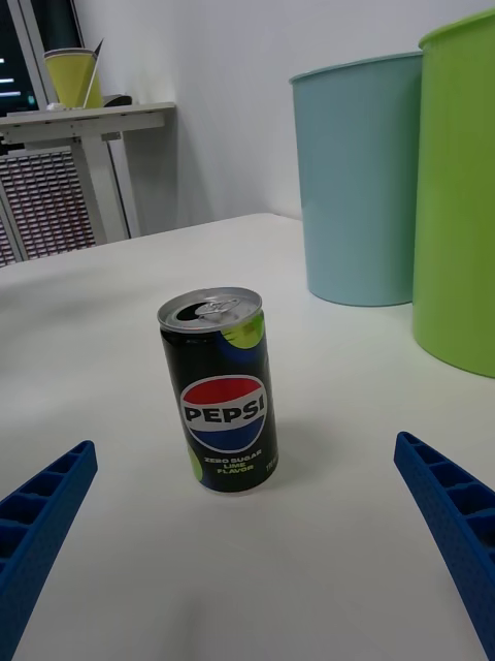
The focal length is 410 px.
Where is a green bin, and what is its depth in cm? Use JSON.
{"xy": [458, 197], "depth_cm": 26.3}
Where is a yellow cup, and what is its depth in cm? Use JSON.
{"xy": [72, 77], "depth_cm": 156.3}
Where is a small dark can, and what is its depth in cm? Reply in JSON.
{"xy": [219, 389], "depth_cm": 19.1}
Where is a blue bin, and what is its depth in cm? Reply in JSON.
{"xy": [356, 178], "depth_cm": 36.7}
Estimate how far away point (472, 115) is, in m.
0.238
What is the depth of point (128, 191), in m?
2.708
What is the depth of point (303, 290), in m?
0.485
